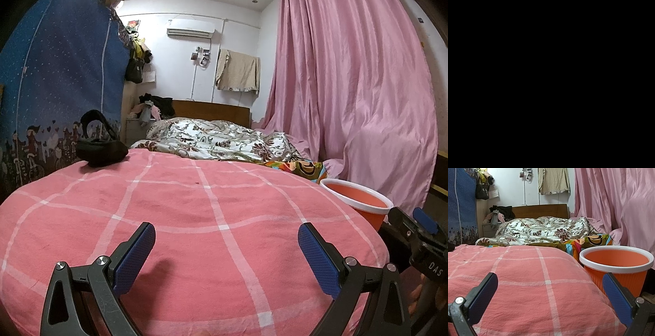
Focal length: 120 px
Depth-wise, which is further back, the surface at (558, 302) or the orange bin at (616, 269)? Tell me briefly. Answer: It would be the orange bin at (616, 269).
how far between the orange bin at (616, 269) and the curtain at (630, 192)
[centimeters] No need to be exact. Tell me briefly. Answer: Estimated: 70 cm.
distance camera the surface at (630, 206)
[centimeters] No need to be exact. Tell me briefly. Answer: The depth is 59 cm.
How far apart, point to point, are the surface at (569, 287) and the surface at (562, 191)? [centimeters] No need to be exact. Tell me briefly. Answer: 285 cm or so.
